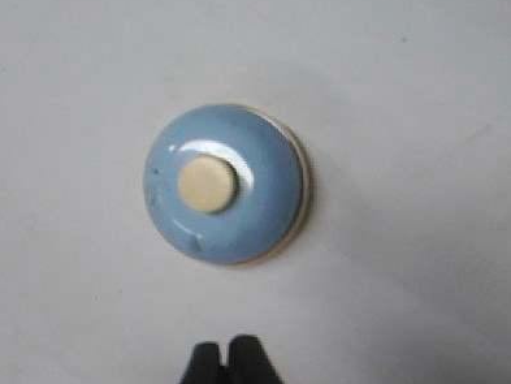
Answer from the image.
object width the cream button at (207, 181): 2.0 centimeters.
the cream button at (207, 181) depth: 21.7 centimeters.
